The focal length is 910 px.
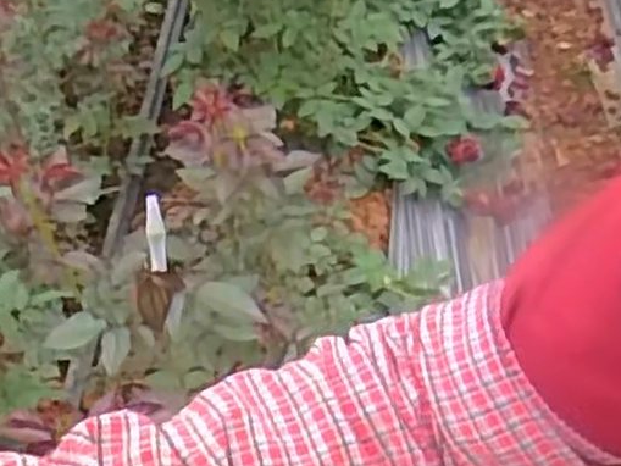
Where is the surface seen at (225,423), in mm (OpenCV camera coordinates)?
(-36, 80, 379)

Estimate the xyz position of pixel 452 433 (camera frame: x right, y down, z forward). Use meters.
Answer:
(0.061, 0.087, 0.391)

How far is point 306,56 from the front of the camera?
56.26 inches

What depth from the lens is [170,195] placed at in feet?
5.171

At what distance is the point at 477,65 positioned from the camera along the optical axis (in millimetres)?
1854

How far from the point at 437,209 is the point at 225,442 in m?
1.255

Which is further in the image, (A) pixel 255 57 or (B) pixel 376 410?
(A) pixel 255 57

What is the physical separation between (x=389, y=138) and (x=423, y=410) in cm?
121.5

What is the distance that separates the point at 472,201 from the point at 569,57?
843 mm

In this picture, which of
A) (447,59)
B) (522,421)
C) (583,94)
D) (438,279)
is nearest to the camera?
(522,421)

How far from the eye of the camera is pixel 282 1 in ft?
4.497

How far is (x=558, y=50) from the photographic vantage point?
2.319 m

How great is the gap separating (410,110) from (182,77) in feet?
1.393

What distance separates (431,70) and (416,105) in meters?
0.248

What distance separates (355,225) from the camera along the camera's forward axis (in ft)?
4.928

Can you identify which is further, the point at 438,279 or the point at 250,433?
the point at 438,279

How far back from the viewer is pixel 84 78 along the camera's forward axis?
1.507 m

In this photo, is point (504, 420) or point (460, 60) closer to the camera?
point (504, 420)

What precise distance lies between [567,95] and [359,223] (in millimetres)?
950

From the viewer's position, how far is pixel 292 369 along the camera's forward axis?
0.403 m

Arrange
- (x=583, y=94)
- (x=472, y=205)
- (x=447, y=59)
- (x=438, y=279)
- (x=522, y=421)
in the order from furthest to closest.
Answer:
(x=583, y=94) → (x=447, y=59) → (x=472, y=205) → (x=438, y=279) → (x=522, y=421)

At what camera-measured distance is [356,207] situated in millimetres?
1513

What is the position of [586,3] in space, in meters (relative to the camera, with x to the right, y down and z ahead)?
(0.727, -0.606, 2.431)
